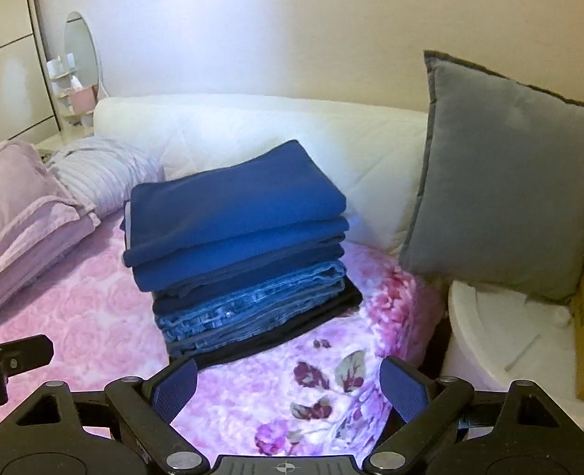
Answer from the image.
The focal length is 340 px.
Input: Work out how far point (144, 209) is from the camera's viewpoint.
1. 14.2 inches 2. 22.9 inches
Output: 2. 22.9 inches
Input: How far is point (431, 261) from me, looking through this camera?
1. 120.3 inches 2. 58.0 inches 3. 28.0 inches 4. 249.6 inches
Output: 3. 28.0 inches
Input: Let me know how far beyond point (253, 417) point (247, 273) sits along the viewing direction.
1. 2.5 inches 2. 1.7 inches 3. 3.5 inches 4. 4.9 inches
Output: 3. 3.5 inches
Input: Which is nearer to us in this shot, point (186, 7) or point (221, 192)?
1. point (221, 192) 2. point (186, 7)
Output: 1. point (221, 192)
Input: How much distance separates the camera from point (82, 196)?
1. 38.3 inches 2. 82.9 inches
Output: 1. 38.3 inches
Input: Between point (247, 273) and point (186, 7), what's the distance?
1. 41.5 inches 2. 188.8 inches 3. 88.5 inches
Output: 1. 41.5 inches
